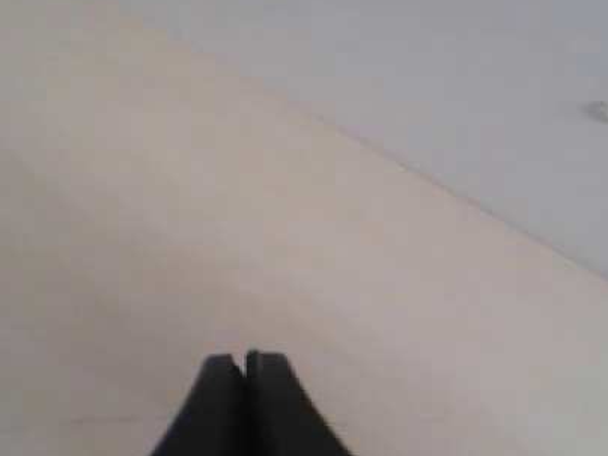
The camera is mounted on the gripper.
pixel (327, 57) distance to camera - 24 in.
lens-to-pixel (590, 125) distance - 23 in.
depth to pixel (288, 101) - 26 in.
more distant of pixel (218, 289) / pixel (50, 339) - Pixel (218, 289).
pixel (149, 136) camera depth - 20 in.
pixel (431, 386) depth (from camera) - 18 in.
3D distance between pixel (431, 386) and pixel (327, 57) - 11 in.
